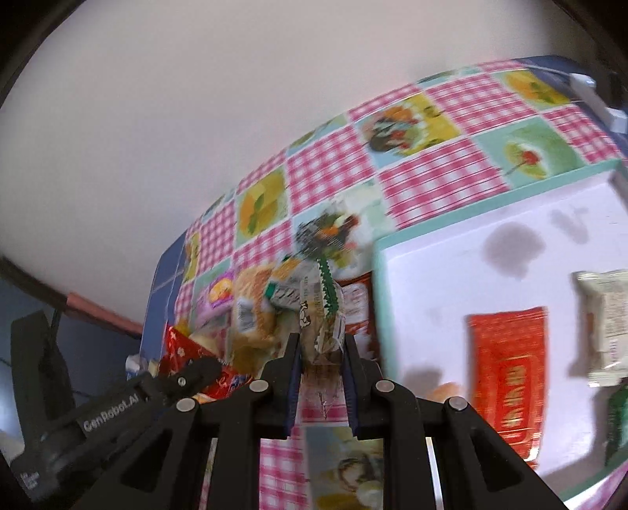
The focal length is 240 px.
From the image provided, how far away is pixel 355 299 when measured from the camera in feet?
0.62

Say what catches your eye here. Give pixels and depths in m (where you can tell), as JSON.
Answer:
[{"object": "red packet", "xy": [510, 373], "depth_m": 0.109}, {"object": "green-and-cream snack packet", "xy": [324, 314], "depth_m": 0.109}, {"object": "white tray", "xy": [451, 267], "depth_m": 0.172}, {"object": "pale packet", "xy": [607, 322]}]

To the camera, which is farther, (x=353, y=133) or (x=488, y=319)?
(x=353, y=133)

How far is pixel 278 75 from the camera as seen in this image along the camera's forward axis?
274 millimetres

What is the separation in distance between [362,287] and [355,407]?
126mm

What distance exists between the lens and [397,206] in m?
0.23

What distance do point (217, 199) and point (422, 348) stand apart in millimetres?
500

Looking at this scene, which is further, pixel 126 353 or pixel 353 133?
pixel 126 353

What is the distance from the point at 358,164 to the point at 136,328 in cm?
162.0

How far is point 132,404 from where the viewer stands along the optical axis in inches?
2.79

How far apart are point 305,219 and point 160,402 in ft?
0.84

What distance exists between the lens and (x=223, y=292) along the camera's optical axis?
293mm

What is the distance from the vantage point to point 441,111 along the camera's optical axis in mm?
228

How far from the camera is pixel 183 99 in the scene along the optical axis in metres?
0.28

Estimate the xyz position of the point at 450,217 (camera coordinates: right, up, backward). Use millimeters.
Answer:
(103, 45, -163)

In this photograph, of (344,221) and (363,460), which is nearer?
(363,460)

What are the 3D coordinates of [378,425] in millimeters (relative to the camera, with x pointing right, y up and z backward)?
(19, -46, -63)

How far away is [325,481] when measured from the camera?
15.8 centimetres
